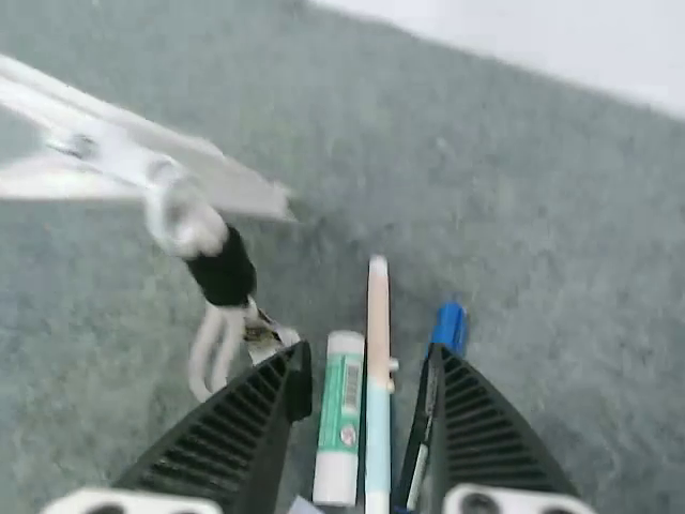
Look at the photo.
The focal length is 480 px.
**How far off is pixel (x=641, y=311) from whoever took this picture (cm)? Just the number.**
31.4

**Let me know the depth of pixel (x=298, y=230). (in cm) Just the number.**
34.9

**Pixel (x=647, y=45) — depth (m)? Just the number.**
0.409

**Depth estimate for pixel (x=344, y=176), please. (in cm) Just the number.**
37.3

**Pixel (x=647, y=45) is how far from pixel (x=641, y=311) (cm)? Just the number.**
24.3

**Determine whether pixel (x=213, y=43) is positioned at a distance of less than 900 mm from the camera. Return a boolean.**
true

